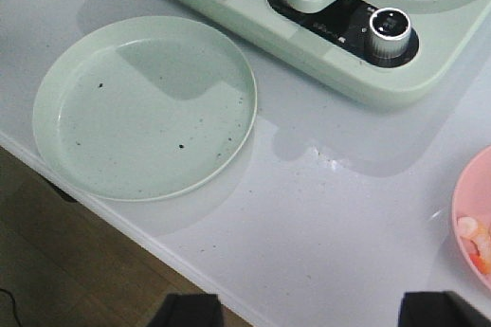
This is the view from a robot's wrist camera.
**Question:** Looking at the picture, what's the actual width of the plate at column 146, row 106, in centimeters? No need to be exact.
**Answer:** 19 cm.

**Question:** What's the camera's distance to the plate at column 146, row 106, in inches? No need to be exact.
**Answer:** 16 in.

